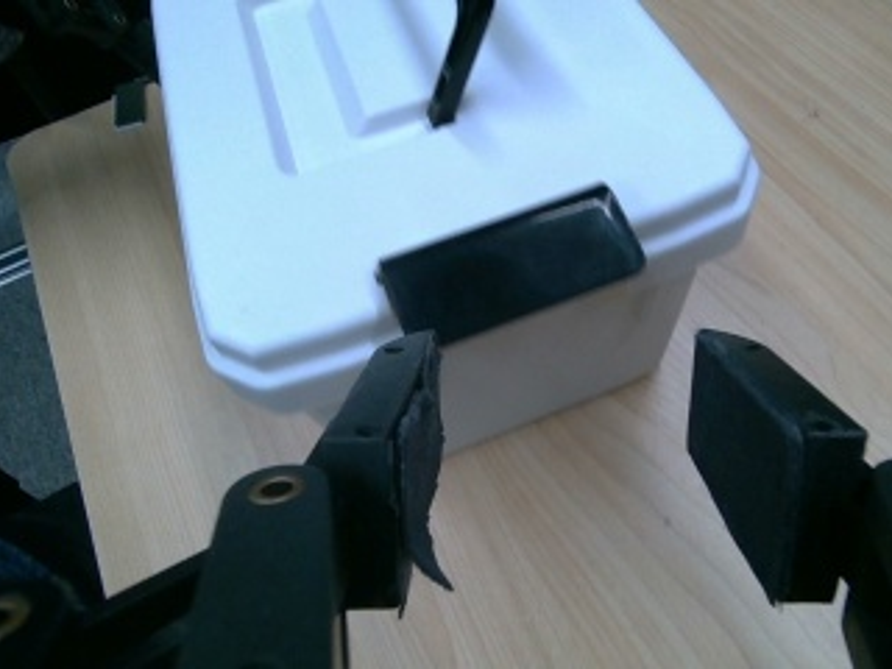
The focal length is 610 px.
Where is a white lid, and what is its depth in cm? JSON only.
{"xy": [324, 182], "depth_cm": 18.9}
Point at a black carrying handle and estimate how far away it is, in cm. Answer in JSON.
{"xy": [447, 112], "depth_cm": 19.6}
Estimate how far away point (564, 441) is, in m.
0.29
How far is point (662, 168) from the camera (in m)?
0.18
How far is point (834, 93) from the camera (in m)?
0.40
